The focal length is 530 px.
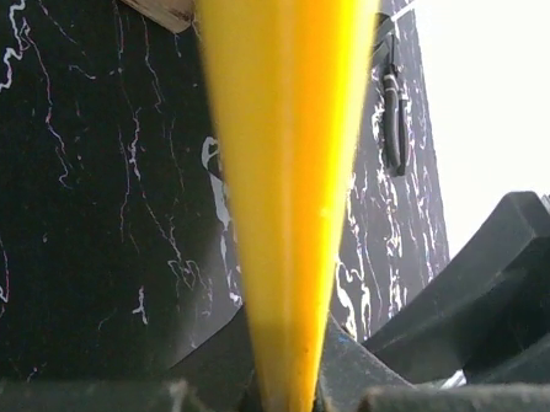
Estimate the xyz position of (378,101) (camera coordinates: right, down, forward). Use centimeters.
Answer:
(11.0, -11.1, 56.6)

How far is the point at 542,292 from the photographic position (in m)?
0.181

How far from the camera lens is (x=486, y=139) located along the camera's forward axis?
77.8 cm

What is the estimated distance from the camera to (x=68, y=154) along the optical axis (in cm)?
21.3

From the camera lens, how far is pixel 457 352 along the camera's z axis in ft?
0.671

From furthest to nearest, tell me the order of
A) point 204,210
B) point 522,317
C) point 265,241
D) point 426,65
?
point 426,65 → point 204,210 → point 522,317 → point 265,241

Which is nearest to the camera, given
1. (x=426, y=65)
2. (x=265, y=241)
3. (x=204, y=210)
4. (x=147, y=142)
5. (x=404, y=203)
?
(x=265, y=241)

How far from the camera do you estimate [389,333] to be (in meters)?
0.204

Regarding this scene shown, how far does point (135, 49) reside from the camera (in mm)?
257

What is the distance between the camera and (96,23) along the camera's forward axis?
0.780ft

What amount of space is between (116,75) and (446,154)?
0.644m

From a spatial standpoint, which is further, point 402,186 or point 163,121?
point 402,186

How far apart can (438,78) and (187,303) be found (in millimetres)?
677

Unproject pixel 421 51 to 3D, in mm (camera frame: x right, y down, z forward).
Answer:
(216, -228, 782)

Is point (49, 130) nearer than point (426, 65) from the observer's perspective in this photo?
Yes

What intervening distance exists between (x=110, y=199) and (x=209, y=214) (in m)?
0.069

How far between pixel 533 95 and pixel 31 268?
741 mm

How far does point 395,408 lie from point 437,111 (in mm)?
831

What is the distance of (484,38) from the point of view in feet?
2.580

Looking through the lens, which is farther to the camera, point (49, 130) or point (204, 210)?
point (204, 210)

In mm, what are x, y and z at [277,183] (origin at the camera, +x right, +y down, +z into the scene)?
(0, -2, 46)

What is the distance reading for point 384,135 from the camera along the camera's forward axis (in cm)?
56.6

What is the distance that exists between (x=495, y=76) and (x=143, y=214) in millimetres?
684
